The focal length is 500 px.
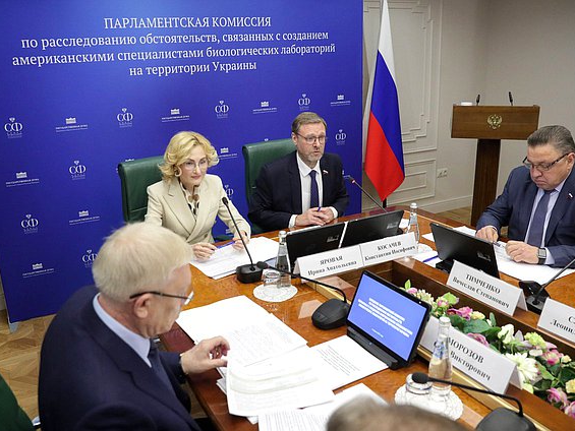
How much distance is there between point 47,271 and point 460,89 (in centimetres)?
424

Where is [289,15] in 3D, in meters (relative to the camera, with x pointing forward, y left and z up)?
(3.85, -0.02, 1.54)

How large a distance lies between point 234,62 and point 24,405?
8.45ft

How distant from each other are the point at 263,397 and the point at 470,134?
3.14 meters

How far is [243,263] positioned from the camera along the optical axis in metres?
2.18

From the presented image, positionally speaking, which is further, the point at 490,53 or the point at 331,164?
the point at 490,53

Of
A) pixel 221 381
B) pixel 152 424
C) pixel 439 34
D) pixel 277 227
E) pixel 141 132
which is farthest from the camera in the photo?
pixel 439 34

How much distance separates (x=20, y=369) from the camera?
2.90 meters

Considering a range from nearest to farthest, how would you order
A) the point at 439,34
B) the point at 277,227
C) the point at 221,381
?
the point at 221,381
the point at 277,227
the point at 439,34

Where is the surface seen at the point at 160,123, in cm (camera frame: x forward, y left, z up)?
(357, 90, 65)

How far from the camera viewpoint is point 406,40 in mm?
4747

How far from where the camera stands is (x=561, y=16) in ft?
14.9

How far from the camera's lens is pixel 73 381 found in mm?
1044

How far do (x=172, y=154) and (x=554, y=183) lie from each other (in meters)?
1.83

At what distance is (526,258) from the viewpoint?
206 cm

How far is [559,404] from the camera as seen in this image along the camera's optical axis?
1.19m

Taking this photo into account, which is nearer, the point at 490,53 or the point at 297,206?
the point at 297,206

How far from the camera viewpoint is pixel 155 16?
11.1ft

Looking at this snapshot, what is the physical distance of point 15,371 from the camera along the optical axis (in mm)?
2874

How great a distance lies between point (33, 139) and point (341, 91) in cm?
237

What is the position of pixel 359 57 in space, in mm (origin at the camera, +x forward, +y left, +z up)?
(4234, -612, 1339)

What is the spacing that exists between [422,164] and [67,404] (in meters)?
4.70

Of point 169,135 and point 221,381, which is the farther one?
point 169,135
